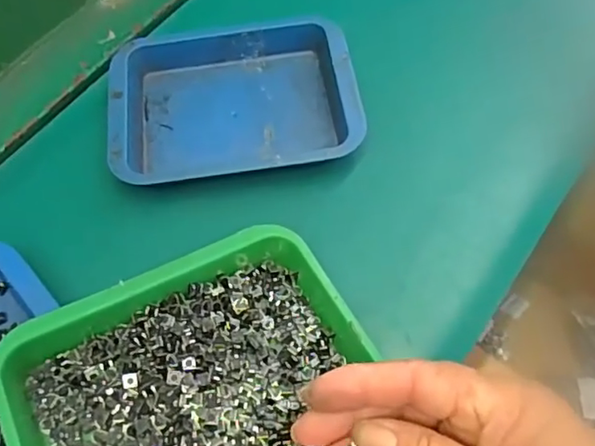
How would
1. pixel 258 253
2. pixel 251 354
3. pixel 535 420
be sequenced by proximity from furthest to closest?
pixel 258 253, pixel 251 354, pixel 535 420

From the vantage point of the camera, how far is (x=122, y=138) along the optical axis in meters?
0.347

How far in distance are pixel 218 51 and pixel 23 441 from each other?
272 mm

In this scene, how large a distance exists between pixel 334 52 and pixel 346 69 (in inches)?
0.62

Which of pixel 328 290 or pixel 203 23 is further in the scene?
pixel 203 23

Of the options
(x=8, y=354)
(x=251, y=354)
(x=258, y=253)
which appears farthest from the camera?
(x=258, y=253)

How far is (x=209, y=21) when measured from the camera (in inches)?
16.90

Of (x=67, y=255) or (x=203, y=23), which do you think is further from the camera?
(x=203, y=23)

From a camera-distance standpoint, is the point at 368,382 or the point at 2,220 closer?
the point at 368,382

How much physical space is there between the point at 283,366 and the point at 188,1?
0.291 meters

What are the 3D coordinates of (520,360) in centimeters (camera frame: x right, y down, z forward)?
(40.0, 24.7, 104.3)

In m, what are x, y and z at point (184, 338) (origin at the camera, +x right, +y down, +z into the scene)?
(-0.056, 0.057, 0.282)

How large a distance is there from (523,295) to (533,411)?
3.222ft

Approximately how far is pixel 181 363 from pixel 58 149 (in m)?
0.184

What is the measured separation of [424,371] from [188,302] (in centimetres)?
13.1

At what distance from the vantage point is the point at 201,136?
1.221 ft

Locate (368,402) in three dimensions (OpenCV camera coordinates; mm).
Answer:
(26, 67, 217)

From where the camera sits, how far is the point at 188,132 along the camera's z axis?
375 mm

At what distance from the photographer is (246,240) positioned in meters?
0.308

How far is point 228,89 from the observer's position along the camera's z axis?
39.2cm

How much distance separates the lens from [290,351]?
11.51 inches

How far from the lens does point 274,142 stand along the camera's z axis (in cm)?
36.8

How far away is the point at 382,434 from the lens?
0.217m
